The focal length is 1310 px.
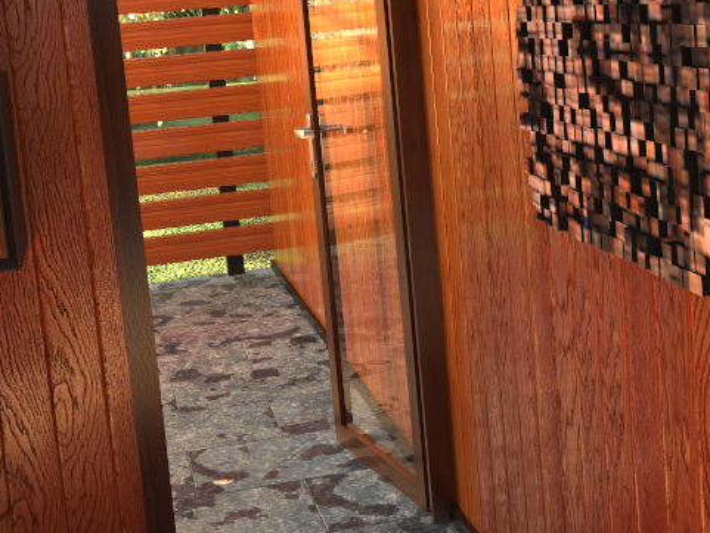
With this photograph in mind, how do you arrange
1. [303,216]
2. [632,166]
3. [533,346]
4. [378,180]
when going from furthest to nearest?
[303,216] > [378,180] > [533,346] > [632,166]

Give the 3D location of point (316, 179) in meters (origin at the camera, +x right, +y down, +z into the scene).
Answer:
(-0.11, -0.25, 3.76)

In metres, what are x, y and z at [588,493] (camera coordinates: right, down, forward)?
(0.41, 0.39, 2.30)

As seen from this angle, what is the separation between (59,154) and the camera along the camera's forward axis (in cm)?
296

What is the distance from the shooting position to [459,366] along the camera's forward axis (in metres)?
3.08

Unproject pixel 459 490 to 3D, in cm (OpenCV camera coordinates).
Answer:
(26, 55, 325)

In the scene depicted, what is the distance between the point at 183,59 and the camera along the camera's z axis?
20.2 feet

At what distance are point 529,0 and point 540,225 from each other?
18.2 inches

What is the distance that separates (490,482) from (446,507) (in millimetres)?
377

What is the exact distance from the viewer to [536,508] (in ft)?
8.59

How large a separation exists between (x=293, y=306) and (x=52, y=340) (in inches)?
106

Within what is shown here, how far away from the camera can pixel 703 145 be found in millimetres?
1517

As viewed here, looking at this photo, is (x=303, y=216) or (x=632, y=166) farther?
(x=303, y=216)

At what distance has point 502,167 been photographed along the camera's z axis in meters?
2.54

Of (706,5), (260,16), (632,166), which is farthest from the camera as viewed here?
(260,16)

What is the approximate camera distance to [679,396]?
6.06 feet

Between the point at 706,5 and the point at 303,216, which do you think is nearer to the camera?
the point at 706,5

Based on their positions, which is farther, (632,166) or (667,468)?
(667,468)

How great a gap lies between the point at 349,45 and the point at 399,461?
1105 millimetres

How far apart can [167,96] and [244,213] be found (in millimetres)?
668

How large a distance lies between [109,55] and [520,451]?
4.09 feet

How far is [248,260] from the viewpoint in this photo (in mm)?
9361

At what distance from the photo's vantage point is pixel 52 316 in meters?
3.02
